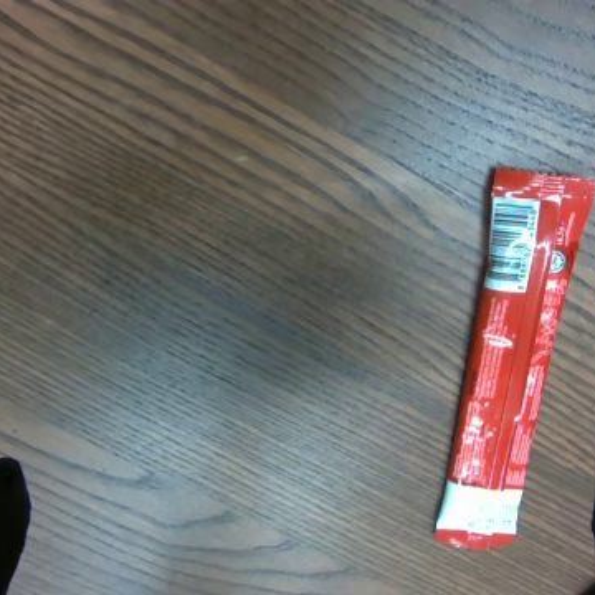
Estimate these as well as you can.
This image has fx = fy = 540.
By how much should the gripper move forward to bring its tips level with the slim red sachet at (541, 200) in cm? 11.3cm.
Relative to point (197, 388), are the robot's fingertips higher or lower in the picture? Lower.
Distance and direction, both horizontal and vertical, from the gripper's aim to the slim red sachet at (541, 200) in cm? 8.4cm right and 2.1cm up.
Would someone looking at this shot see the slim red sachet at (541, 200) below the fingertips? No.
